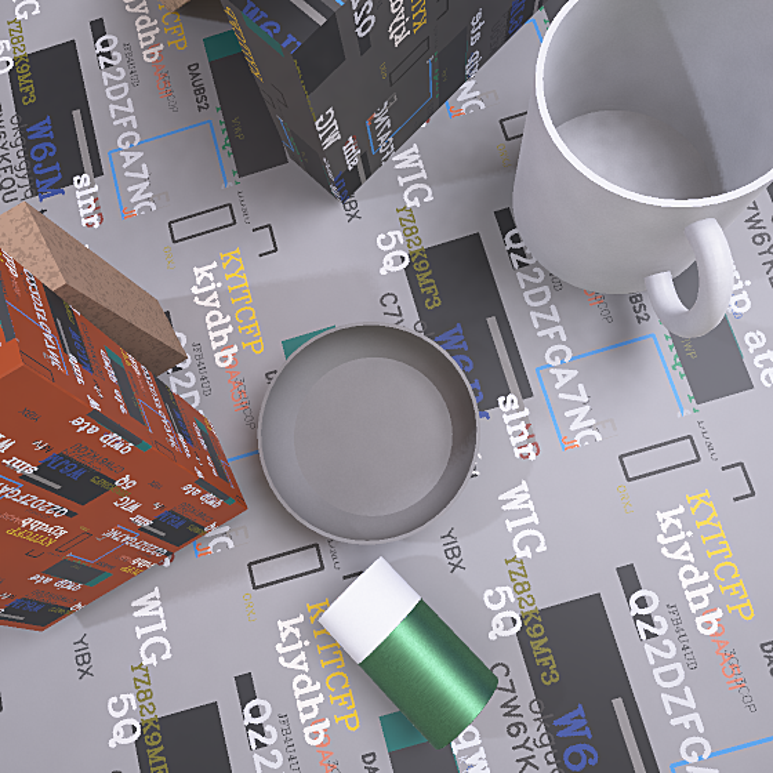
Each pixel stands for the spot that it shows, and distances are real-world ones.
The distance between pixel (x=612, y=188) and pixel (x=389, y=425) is 12.4 centimeters.
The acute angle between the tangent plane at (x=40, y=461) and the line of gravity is 17 degrees.
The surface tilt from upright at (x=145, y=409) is 0 degrees.
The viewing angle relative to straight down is 12 degrees.
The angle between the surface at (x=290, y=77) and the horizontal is 90 degrees.
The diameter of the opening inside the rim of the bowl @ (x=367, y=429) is 8.3 centimeters.
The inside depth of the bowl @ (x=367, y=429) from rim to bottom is 1.7 centimeters.
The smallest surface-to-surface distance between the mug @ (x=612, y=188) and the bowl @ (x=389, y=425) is 5.9 centimeters.
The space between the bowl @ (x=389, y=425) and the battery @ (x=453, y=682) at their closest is 0.5 centimeters.
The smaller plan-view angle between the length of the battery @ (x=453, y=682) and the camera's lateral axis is 45 degrees.
